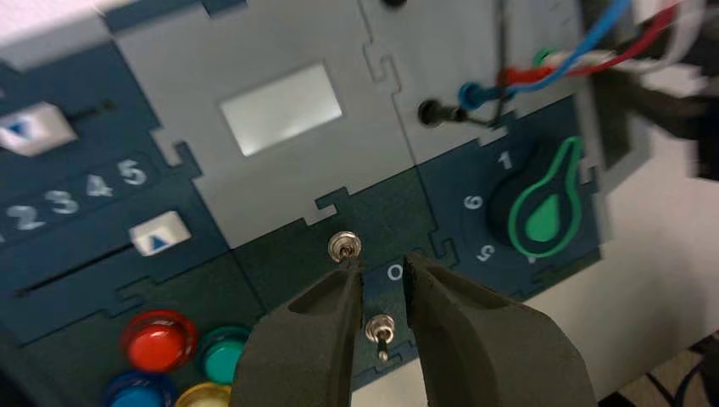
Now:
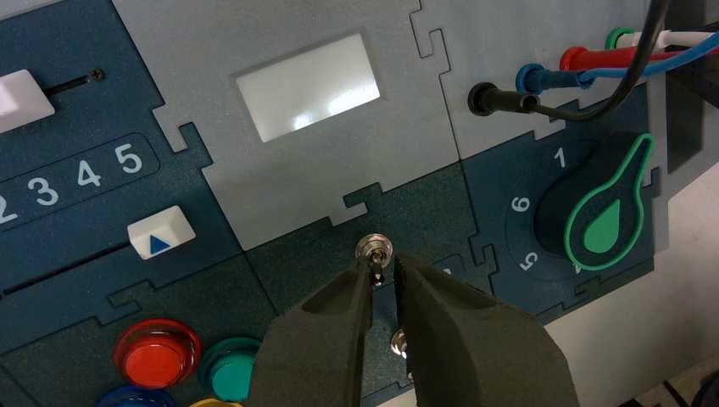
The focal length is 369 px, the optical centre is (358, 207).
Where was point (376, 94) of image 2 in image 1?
[339, 113]
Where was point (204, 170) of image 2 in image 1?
[195, 180]
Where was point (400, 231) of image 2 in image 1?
[367, 229]
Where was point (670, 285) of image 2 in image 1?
[639, 279]
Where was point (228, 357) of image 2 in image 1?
[220, 344]
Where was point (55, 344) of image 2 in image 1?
[70, 335]
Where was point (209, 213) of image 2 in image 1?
[200, 217]
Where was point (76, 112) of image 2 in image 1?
[90, 136]
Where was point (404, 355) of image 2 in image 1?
[376, 341]
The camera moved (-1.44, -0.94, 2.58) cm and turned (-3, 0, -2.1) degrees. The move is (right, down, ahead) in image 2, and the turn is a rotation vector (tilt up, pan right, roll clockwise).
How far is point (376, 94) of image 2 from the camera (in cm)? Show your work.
In image 1: (339, 113)
Lens distortion: small
With the camera's turn undone = (339, 113) rotated by (3, 0, 2.1) degrees = (343, 91)
Shift in x = 343 - 376 = -33 px
Pixels from centre = 343 - 358 = -15 px
Depth = (focal length * move right - pixels from centre * move ahead) / shift = (369 * (-1.44) - (-15) * 2.58) / (-33) = (-531.36 - (-38.7)) / (-33) = -492.66 / (-33) = 14.9 cm
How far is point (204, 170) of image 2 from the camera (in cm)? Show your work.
In image 1: (195, 180)
Lens distortion: small
With the camera's turn undone = (195, 180) rotated by (3, 0, 2.1) degrees = (196, 154)
Shift in y = 154 - 170 = -16 px
Pixels from centre = 154 - 207 = -53 px
Depth = (focal length * move down - pixels from centre * move ahead) / shift = (369 * (-0.94) - (-53) * 2.58) / (-16) = (-346.86 - (-136.74)) / (-16) = -210.12 / (-16) = 13.1 cm
